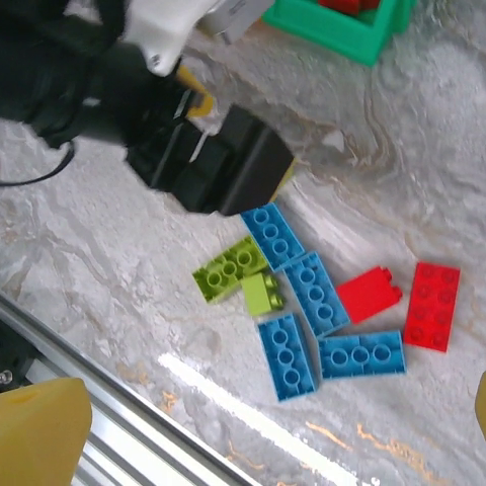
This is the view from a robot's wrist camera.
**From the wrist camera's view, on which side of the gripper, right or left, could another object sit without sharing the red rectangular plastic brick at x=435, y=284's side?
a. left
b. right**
a

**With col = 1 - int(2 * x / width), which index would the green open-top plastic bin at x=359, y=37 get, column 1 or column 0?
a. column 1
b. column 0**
b

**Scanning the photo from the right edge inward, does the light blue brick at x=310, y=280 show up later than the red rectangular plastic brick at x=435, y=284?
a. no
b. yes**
b

